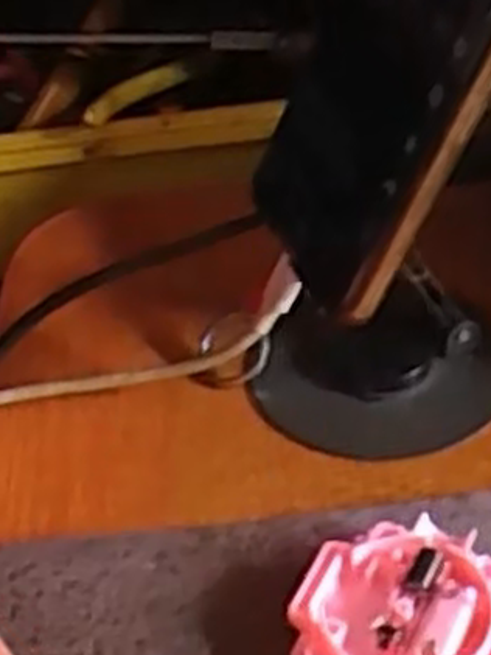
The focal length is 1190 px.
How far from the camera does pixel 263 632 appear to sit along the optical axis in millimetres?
300

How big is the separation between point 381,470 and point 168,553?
6.6cm

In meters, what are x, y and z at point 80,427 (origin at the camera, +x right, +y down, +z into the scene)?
(-0.052, 0.031, 0.377)

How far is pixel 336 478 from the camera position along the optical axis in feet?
1.134

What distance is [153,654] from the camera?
298 millimetres

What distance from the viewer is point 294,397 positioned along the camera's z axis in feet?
1.221

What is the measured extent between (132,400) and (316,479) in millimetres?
67

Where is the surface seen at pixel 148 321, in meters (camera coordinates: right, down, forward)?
(-0.034, -0.002, 0.412)

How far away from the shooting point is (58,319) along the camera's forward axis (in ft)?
1.322

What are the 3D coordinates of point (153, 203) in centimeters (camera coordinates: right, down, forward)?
(-3.7, -5.0, 47.6)

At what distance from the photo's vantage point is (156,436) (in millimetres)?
368

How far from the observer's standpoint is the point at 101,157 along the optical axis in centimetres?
49.3

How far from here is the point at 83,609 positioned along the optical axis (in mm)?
310

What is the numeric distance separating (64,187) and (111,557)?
0.719 feet

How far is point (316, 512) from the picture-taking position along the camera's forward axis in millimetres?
334
